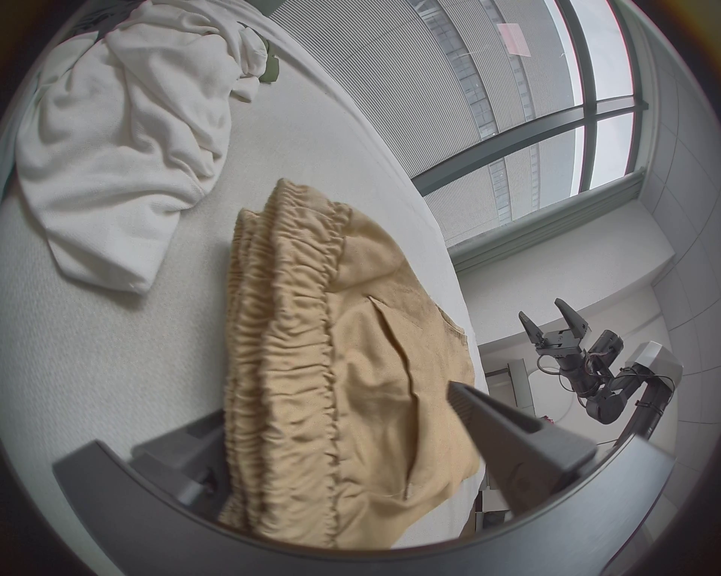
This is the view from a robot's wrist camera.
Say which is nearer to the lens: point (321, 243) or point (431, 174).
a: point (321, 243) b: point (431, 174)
a: point (321, 243)
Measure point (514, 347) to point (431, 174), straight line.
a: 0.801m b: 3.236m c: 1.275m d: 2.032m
d: 2.032m
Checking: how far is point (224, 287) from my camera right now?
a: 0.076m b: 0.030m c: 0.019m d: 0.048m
a: 0.076m
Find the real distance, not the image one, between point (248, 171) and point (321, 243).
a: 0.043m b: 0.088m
b: 0.088m
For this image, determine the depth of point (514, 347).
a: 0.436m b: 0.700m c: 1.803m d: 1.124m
c: 1.803m
